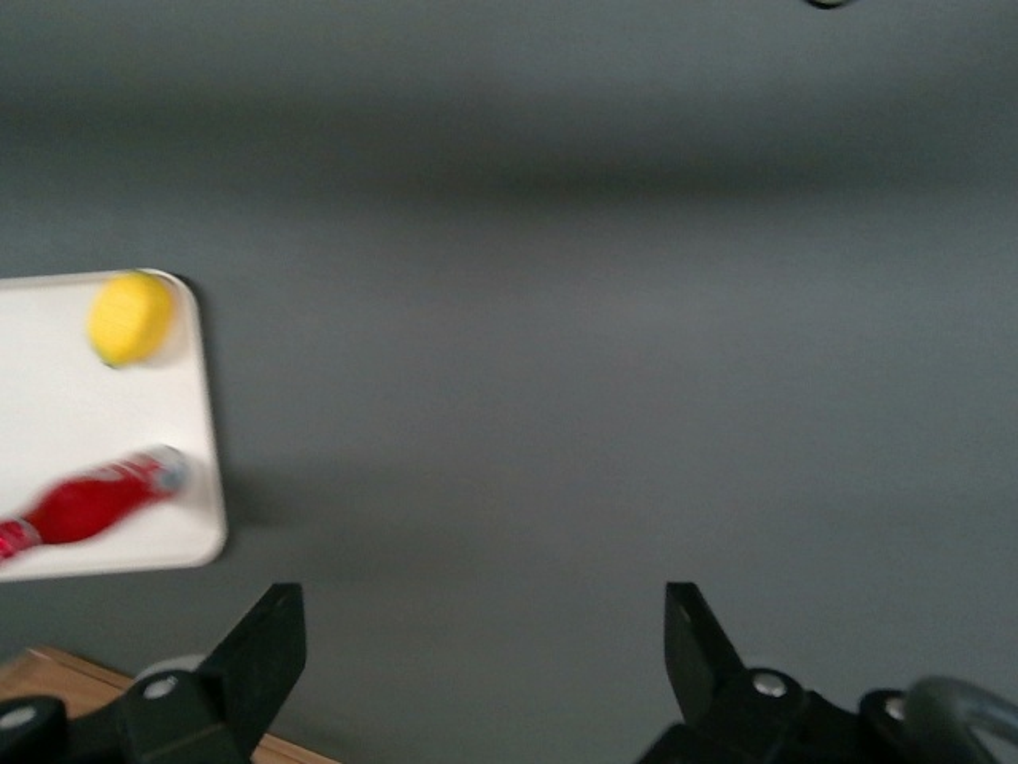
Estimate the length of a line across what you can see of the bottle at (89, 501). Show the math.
Actual size ≈ 4.5 cm
Edge pixels: (79, 475), (100, 531)
Size in pixels = √((100 − 79)² + (531 − 475)²) = 60 px
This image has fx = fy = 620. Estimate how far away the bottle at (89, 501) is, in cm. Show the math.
Distance = focal length × actual size ÷ size in pixels = 620 × 4.5 ÷ 60 = 46.5 cm
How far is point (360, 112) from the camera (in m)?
0.527
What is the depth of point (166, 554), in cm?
55.7
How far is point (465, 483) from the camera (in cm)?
55.7
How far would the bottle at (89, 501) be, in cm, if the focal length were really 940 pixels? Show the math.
Distance = focal length × actual size ÷ size in pixels = 940 × 4.5 ÷ 60 = 70.5 cm
